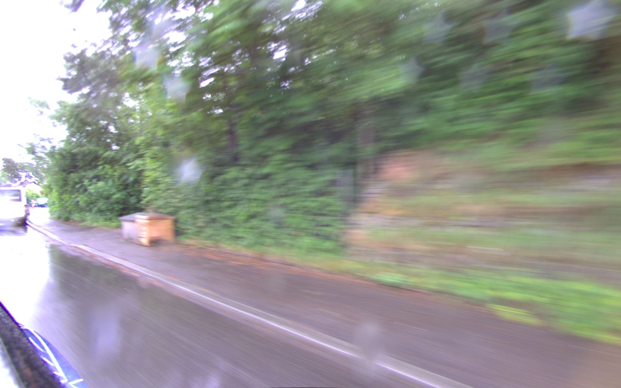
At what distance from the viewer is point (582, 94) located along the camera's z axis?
399 centimetres

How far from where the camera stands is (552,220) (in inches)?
143

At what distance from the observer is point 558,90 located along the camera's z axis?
13.7 feet

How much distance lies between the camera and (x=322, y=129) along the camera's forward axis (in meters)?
6.98

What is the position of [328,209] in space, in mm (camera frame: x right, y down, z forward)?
(447, 317, 6258)

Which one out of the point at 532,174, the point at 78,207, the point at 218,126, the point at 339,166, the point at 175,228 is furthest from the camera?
the point at 78,207

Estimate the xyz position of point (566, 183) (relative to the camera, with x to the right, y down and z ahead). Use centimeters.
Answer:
(317, -11, 393)

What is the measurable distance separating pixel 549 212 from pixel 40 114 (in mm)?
20619

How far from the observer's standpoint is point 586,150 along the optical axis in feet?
12.6

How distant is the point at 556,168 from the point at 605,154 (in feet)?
1.54

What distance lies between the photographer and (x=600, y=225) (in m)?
3.49

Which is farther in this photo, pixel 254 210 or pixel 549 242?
pixel 254 210

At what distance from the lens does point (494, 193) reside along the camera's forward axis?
14.3 feet

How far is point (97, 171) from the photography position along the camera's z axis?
14917 millimetres

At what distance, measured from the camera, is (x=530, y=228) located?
3.91 meters

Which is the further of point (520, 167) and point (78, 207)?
point (78, 207)

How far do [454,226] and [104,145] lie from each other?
52.8 feet

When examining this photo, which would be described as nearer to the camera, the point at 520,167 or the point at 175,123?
the point at 520,167

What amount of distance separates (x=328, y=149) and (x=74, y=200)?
16517 mm

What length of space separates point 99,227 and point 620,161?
54.2 ft

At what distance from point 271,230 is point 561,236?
4961mm

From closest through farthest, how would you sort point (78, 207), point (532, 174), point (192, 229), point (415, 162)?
point (532, 174) → point (415, 162) → point (192, 229) → point (78, 207)

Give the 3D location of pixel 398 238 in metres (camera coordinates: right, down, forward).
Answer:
(1.40, 0.67, 4.87)
